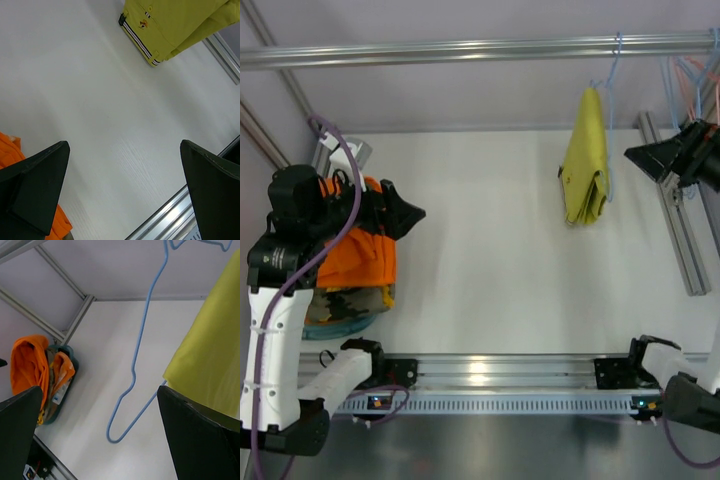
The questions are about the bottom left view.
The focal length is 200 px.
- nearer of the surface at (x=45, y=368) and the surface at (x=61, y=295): surface at (x=45, y=368)
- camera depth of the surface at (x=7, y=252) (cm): 42
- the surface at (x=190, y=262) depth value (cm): 61
